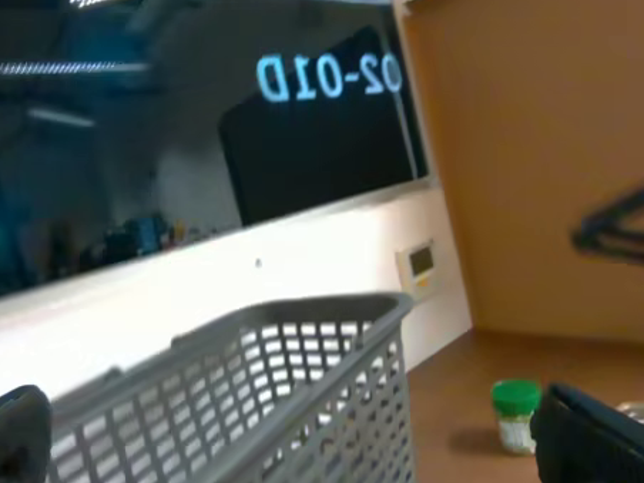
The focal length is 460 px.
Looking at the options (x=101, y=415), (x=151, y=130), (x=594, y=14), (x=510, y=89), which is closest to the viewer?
(x=101, y=415)

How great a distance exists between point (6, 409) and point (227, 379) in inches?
24.03

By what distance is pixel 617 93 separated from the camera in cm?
82.6

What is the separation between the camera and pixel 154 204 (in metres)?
0.70

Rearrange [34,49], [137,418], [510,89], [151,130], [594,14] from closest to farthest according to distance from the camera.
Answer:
[137,418] < [34,49] < [151,130] < [594,14] < [510,89]

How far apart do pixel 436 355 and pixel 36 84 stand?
91.3 centimetres

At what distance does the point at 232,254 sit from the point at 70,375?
0.948ft

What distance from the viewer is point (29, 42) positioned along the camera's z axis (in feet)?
1.97

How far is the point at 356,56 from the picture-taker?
0.98 m

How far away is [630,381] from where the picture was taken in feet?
2.54

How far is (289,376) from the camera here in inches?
27.87

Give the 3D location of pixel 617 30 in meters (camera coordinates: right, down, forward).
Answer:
(0.509, -0.363, 0.809)

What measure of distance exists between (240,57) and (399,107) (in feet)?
1.34

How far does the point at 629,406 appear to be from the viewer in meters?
0.71

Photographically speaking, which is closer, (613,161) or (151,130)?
(151,130)

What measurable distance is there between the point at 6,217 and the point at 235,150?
35.6 cm

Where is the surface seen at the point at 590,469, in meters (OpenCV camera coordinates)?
(0.041, 0.035, 0.071)

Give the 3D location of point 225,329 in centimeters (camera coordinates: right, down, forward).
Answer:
(-14.1, 12.9, 66.9)

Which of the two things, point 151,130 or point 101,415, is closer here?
point 101,415

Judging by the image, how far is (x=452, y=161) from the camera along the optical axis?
108.9 centimetres

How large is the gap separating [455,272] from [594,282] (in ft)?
0.97

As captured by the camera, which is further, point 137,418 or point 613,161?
point 613,161

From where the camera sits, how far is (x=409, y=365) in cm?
101.1
